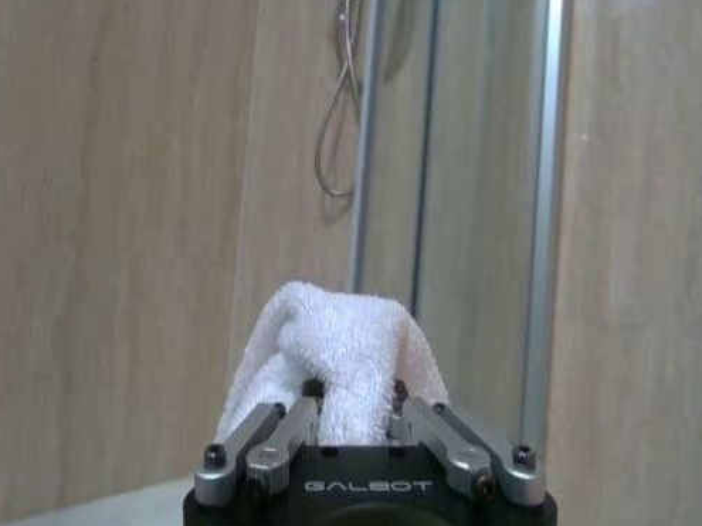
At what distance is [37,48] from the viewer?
0.88 meters

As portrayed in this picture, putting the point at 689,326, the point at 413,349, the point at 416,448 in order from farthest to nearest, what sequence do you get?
the point at 689,326, the point at 413,349, the point at 416,448

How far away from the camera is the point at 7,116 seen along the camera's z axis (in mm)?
841

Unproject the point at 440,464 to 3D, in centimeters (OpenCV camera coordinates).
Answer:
(2.7, 4.6, 14.4)

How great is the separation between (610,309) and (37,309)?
1.03 m

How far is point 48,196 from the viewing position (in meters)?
0.90

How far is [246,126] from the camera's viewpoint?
1.25 m

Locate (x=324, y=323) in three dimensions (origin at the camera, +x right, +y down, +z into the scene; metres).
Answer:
(-0.012, 0.020, 0.204)

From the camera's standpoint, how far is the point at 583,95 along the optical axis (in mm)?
741

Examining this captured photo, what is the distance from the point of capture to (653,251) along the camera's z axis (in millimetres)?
676

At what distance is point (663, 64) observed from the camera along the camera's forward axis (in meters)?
0.68

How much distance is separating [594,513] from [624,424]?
109 mm

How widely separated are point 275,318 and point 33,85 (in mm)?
925

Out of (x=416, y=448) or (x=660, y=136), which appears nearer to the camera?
(x=416, y=448)

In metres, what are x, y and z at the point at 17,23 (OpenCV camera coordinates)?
(-0.645, -0.348, 0.847)

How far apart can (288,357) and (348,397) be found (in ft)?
0.12

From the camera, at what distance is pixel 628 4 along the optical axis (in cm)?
70.8

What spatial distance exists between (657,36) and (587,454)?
1.558 feet

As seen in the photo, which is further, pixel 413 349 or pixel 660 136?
pixel 660 136

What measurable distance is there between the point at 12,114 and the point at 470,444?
3.336 ft

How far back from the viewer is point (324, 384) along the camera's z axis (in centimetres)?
19.6

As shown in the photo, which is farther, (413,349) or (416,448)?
(413,349)

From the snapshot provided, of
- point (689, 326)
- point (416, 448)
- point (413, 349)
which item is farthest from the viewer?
point (689, 326)
